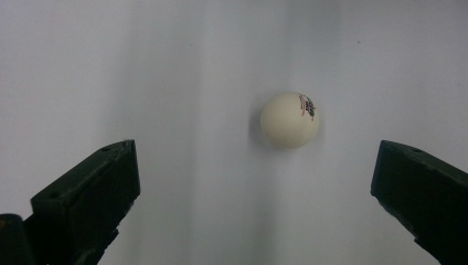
What does the table tennis ball measure across?
Options: 0.5 centimetres | 3.8 centimetres | 1.9 centimetres | 0.9 centimetres
Answer: 3.8 centimetres
distance from camera to the table tennis ball?
Options: 15.5 centimetres | 2.0 centimetres | 7.8 centimetres | 3.9 centimetres
Answer: 15.5 centimetres
